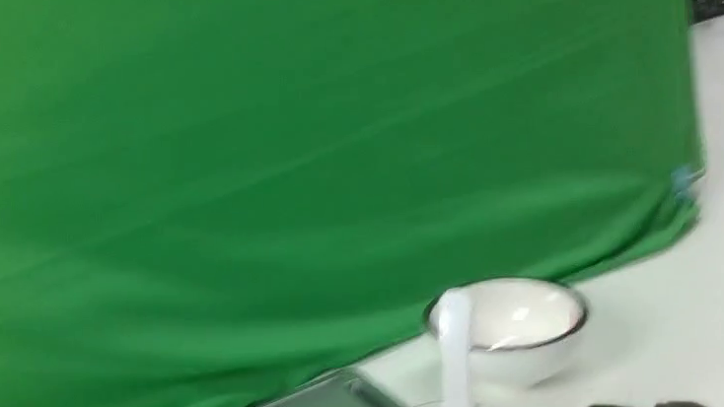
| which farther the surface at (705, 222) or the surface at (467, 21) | the surface at (705, 222) |
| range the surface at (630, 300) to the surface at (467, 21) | 0.276 m |
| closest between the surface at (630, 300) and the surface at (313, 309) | the surface at (313, 309) |
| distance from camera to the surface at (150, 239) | 0.578 m |
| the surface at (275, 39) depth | 0.585 m |
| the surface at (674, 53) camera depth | 0.779 m |
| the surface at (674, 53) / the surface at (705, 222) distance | 0.189 m |
